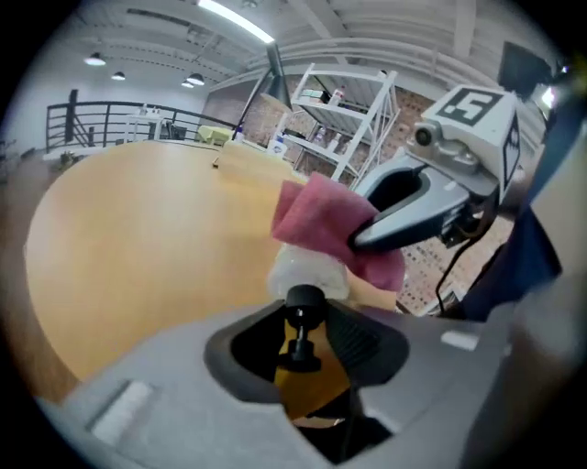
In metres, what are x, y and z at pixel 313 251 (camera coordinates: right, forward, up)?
(0.012, 0.113, -0.016)

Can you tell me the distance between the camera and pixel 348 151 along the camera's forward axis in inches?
39.04

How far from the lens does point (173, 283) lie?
0.09 m

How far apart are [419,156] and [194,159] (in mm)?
515

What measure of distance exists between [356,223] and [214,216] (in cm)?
19.1

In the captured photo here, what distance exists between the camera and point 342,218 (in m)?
0.10

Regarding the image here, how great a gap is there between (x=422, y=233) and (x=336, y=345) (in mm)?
102

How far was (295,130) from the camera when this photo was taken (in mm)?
1901

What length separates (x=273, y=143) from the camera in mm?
594

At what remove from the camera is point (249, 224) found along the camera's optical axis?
21.2 cm

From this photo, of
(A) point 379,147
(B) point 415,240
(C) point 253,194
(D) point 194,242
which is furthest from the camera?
(A) point 379,147

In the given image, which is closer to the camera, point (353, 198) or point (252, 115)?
point (353, 198)

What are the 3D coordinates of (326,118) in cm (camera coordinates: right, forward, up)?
(31.7, 130.8, 130.9)

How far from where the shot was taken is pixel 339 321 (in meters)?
0.08

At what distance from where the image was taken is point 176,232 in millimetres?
130

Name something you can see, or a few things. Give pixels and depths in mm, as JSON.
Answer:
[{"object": "soap dispenser", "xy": [307, 271], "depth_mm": 107}]

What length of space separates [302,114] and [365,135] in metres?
1.21

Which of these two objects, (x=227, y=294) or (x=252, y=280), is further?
(x=252, y=280)
